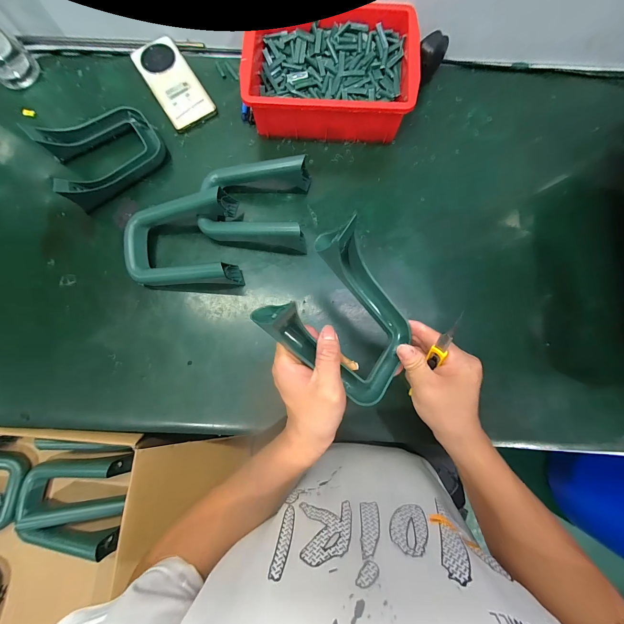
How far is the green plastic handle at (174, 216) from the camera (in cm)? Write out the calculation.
Opposite edges: (126, 269), (240, 269)
Actual size ≈ 16.3 cm
Apparent size = 240 − 126 = 114 px
Focal length ≈ 280 px
Depth = focal length × actual size ÷ apparent size = 280 × 16.3 ÷ 114 = 40.0 cm
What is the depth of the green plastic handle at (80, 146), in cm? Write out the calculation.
Opposite edges: (53, 189), (160, 136)
Actual size ≈ 18.3 cm
Apparent size = √((160 − 53)² + (189 − 136)²) = 119 px
Depth = focal length × actual size ÷ apparent size = 280 × 18.3 ÷ 119 = 43.1 cm
